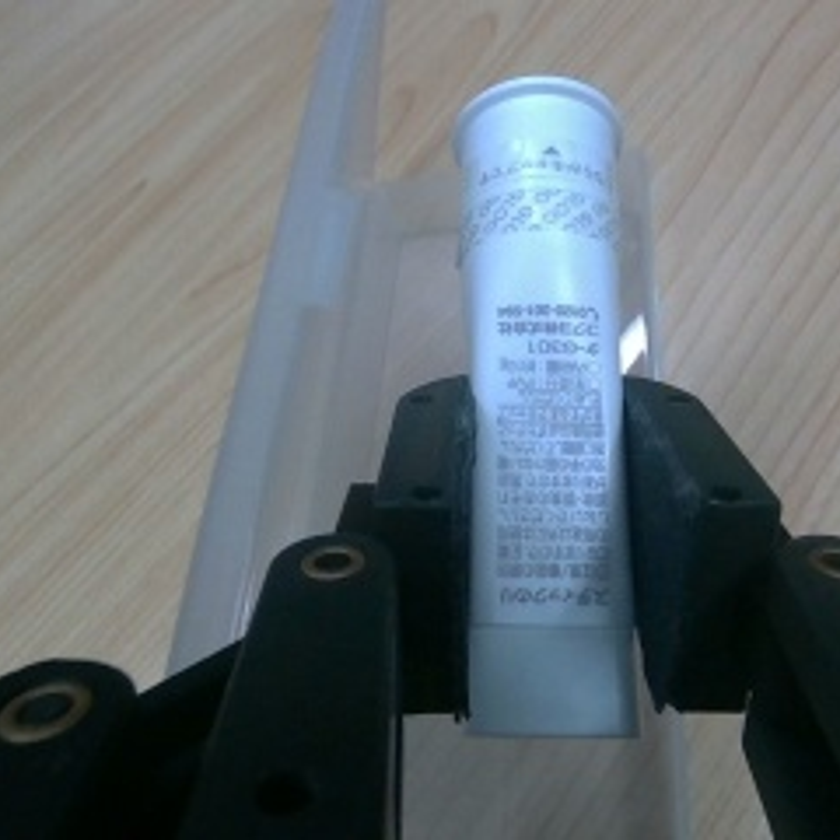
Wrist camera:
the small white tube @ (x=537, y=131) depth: 11 cm
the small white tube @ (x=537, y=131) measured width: 2 cm
